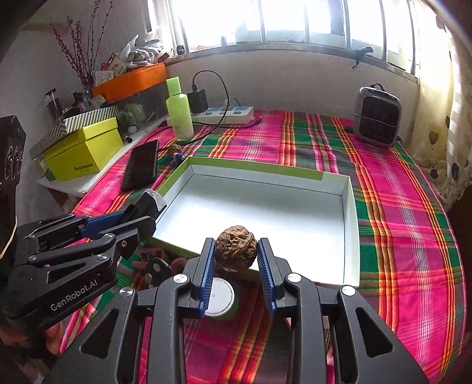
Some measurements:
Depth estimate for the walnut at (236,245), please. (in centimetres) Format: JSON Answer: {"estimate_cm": 10.7}
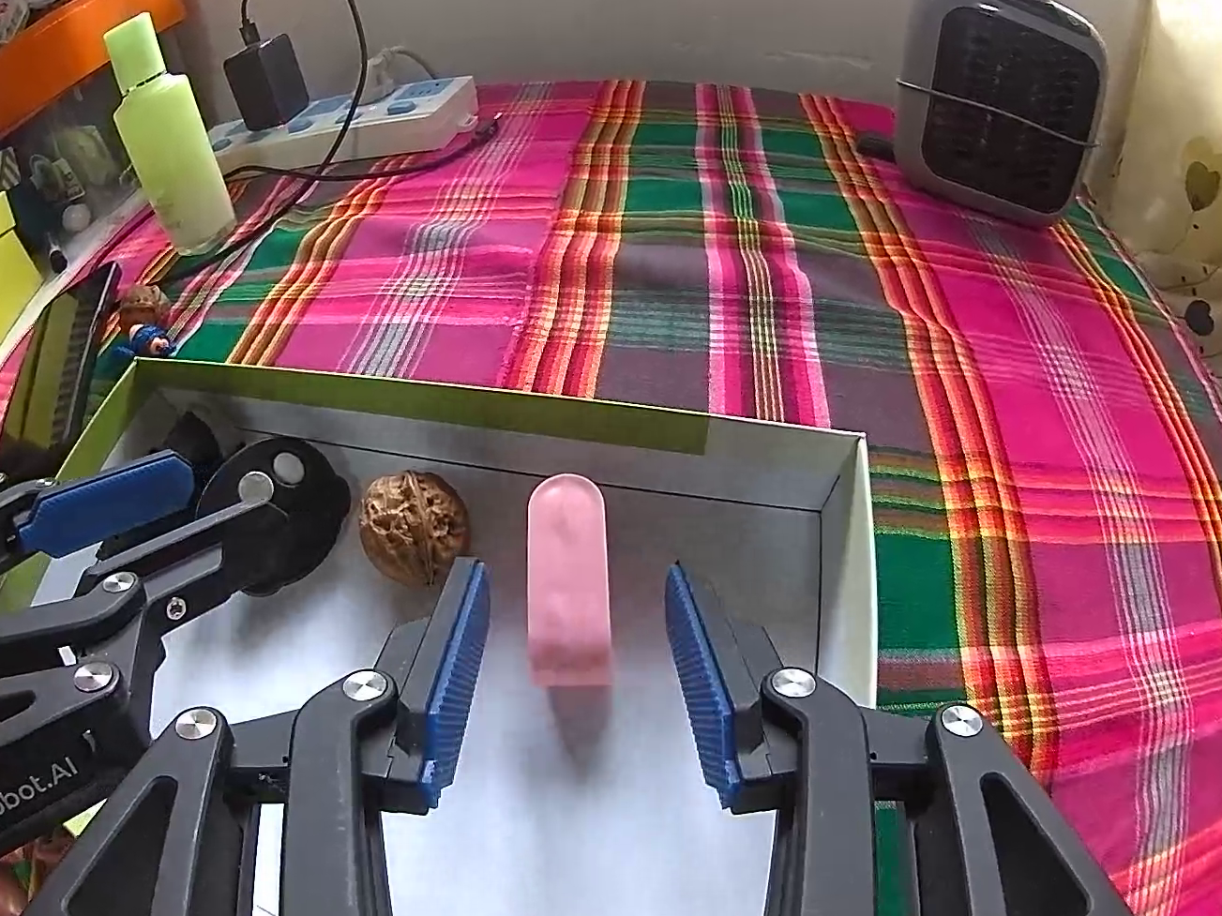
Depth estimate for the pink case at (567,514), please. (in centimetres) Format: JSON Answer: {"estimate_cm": 12.9}
